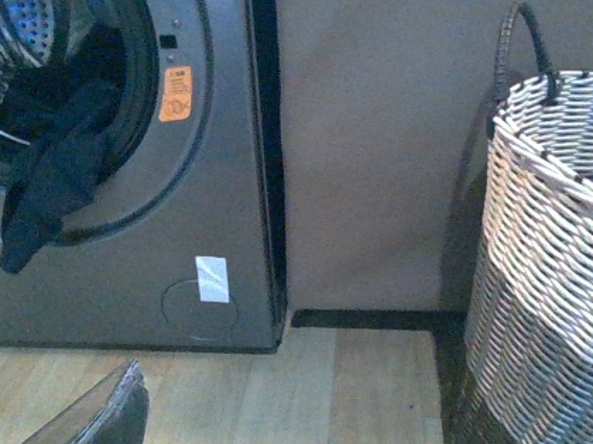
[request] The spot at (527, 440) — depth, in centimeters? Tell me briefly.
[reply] In this image, the depth of the spot at (527, 440) is roughly 49.7 centimeters.
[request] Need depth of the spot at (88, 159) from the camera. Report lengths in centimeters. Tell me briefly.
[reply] In camera coordinates, the spot at (88, 159) has a depth of 70.2 centimeters.
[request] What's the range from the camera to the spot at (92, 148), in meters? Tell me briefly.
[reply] The distance from the camera to the spot at (92, 148) is 0.701 meters.
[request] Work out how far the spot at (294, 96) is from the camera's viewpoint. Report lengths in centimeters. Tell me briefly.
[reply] Along the camera's viewing axis, the spot at (294, 96) is 66.3 centimeters out.
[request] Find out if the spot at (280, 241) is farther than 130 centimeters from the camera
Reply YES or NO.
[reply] NO.
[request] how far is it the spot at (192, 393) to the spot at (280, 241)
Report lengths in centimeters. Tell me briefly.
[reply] Measured point to point, the spot at (192, 393) and the spot at (280, 241) are 24.7 centimeters apart.
